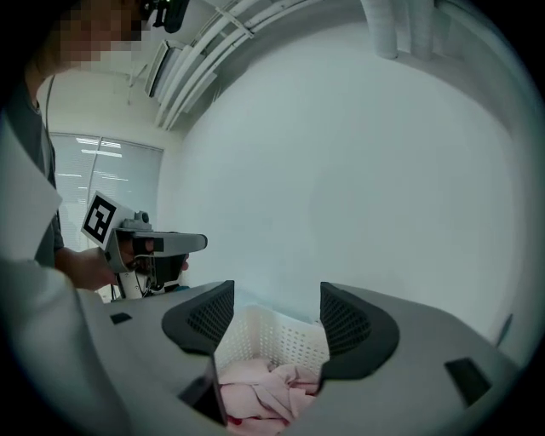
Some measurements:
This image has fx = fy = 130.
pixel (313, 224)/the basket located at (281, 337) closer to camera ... the basket located at (281, 337)
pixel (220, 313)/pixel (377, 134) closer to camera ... pixel (220, 313)
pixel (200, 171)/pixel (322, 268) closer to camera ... pixel (322, 268)
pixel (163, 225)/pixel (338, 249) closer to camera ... pixel (338, 249)
